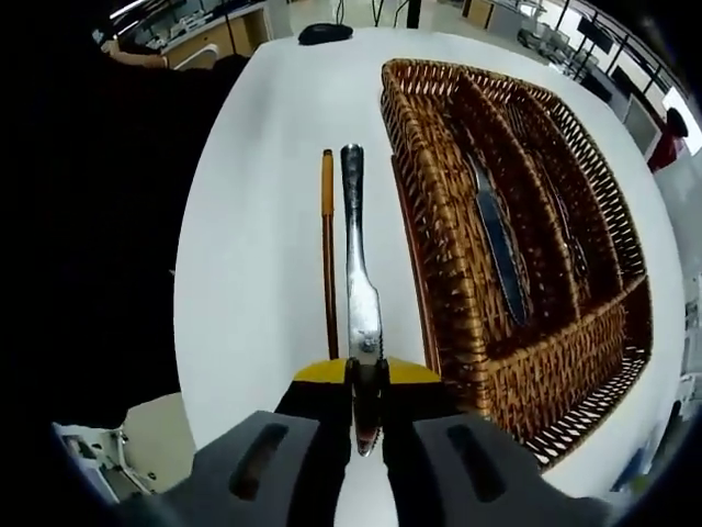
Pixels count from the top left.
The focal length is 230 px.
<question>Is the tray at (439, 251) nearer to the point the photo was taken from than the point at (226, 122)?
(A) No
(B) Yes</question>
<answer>B</answer>
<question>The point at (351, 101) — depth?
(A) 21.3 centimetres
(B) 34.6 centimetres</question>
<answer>A</answer>
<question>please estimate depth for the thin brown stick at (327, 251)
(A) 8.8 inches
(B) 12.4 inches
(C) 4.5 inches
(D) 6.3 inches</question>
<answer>D</answer>
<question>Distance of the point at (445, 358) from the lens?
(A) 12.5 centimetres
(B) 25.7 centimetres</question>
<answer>A</answer>
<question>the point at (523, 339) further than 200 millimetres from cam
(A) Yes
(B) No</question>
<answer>B</answer>
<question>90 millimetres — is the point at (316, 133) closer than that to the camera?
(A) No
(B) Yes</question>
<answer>A</answer>
